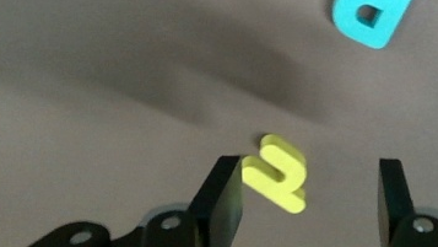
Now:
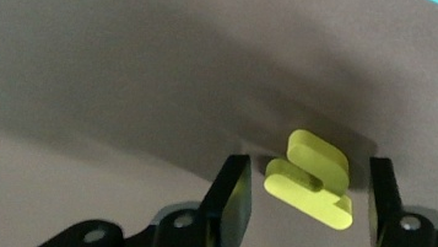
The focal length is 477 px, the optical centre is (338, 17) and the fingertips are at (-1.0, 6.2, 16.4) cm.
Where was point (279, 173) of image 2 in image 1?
[251, 167]
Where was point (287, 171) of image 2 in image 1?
[258, 165]
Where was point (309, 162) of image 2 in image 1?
[277, 159]
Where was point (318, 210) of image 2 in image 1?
[279, 197]
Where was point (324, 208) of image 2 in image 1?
[284, 195]
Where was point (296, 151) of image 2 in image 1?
[267, 150]
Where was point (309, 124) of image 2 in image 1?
[277, 129]
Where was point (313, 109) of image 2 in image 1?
[279, 116]
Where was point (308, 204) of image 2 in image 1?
[273, 192]
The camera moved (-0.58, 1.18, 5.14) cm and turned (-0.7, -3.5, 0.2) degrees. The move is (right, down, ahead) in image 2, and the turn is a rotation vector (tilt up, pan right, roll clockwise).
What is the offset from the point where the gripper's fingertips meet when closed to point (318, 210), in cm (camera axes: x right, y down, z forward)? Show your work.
Same point in image 1: (279, 197)
Lens distortion: small
With the camera's turn undone = (279, 197) rotated by (0.7, 3.5, -0.2) degrees = (309, 190)
Parallax in y = 190 − 210 = -20 px
Pixels from centre = 190 − 17 = 173 px
Depth = (focal length × move down − pixels from centre × move ahead) ÷ parallax = (477 × 1.18 − 173 × 5.14) ÷ (-20) = (562.86 − 889.22) ÷ (-20) = -326.36 ÷ (-20) = 16.3 cm
Right of the camera = (x − centre x) × depth ÷ focal length = (318 − 338) × 16.3 ÷ 477 = -0.7 cm
Down from the camera = (y − centre y) × depth ÷ focal length = (210 − 17) × 16.3 ÷ 477 = 6.6 cm
Offset = (right, down, depth) − fingertips = (-0.7, 6.6, 16.3) − (-1.0, 6.2, 16.4) = (0.3, 0.4, -0.1) cm
Between the fingers? yes
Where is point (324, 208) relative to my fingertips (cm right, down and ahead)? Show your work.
Same point in image 1: (284, 195)
Lens distortion: small
With the camera's turn undone = (284, 195) rotated by (0.7, 3.5, -0.2) degrees = (314, 188)
Parallax in y = 188 − 208 = -20 px
Pixels from centre = 188 − 17 = 171 px
Depth = (focal length × move down − pixels from centre × move ahead) ÷ parallax = (477 × 1.18 − 171 × 5.14) ÷ (-20) = (562.86 − 878.94) ÷ (-20) = -316.08 ÷ (-20) = 15.8 cm
Right of the camera = (x − centre x) × depth ÷ focal length = (324 − 338) × 15.8 ÷ 477 = -0.5 cm
Down from the camera = (y − centre y) × depth ÷ focal length = (208 − 17) × 15.8 ÷ 477 = 6.3 cm
Offset = (right, down, depth) − fingertips = (-0.5, 6.3, 15.8) − (-1.0, 6.2, 16.4) = (0.5, 0.1, -0.6) cm
Between the fingers? yes
